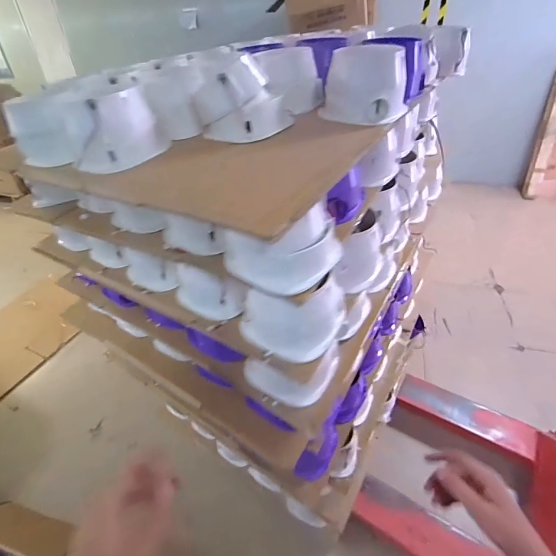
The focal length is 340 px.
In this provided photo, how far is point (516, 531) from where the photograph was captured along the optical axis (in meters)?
0.427

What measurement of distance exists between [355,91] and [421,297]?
5.829 ft

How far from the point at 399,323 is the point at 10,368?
212.6cm

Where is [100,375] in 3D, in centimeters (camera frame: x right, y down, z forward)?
(-87.2, 46.4, 169.3)

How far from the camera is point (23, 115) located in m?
0.502

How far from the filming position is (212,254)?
491 mm

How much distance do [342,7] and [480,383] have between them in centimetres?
235.7

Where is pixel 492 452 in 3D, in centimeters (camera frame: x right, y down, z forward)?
(83.0, 66.6, 145.1)

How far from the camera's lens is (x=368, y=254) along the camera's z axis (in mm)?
549

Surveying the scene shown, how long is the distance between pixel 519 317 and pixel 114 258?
218.0 cm

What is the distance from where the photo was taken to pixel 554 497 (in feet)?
3.628

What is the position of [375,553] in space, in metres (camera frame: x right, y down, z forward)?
(0.326, 0.932, 1.286)

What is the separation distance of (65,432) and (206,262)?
159.8cm

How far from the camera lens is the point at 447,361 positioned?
77.42 inches

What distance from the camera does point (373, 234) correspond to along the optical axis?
0.547m

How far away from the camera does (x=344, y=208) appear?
518mm

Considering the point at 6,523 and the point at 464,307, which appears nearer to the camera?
the point at 6,523

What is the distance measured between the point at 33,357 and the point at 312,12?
281.3 cm

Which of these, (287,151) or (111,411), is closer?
(287,151)

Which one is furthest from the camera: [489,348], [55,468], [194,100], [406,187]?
[489,348]

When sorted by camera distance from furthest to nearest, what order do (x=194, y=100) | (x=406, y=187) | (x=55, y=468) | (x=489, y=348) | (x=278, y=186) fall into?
(x=489, y=348) → (x=55, y=468) → (x=406, y=187) → (x=194, y=100) → (x=278, y=186)

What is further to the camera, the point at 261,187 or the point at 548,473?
the point at 548,473

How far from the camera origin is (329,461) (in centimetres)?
76.3
